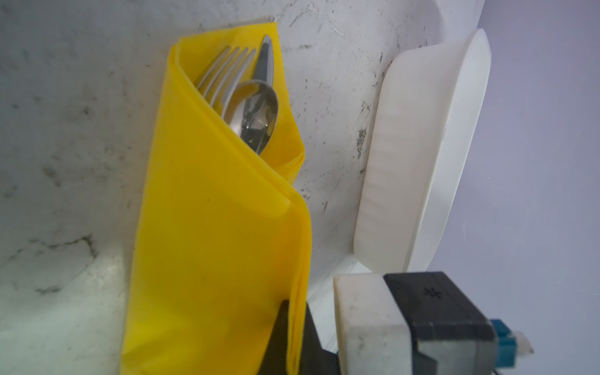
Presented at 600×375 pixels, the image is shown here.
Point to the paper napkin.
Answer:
(207, 231)

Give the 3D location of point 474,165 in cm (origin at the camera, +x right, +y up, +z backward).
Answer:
(37.9, 4.5, -49.6)

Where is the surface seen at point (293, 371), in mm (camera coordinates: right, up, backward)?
(-2, -47, -61)

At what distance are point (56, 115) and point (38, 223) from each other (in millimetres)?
35

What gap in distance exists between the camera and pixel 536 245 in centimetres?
44.3

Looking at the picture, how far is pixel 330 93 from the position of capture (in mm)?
168

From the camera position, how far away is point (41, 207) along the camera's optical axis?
0.073 meters

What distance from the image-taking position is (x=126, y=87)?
81 millimetres

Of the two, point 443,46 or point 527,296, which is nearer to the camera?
point 443,46

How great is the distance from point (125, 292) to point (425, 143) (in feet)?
0.701

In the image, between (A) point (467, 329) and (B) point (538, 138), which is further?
(B) point (538, 138)

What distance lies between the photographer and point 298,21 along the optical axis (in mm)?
129

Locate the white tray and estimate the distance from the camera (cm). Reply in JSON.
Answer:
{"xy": [413, 163], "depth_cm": 19.4}

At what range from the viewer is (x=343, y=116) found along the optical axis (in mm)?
186

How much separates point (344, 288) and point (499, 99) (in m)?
0.578

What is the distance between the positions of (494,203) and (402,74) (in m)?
0.441

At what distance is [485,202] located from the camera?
0.489 m

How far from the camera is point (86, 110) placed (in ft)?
0.247

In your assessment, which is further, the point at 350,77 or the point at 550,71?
the point at 550,71

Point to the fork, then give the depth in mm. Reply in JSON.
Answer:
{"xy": [223, 71], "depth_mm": 99}
